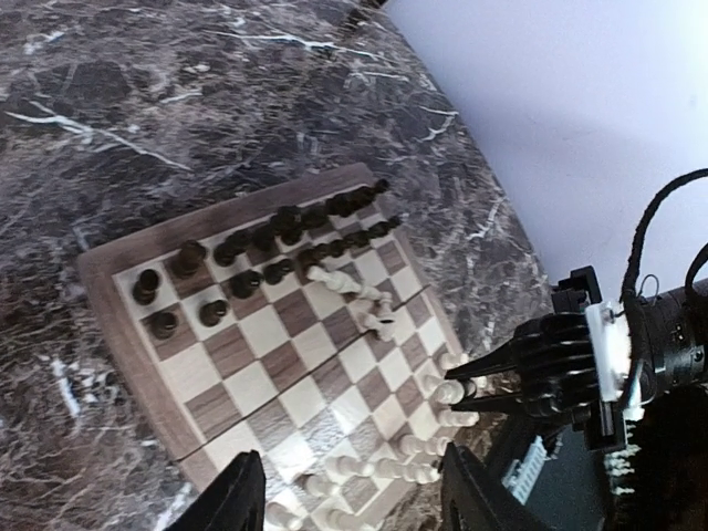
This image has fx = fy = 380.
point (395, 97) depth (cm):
51.7
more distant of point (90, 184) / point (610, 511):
point (610, 511)
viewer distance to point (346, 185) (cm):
36.0
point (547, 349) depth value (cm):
11.2
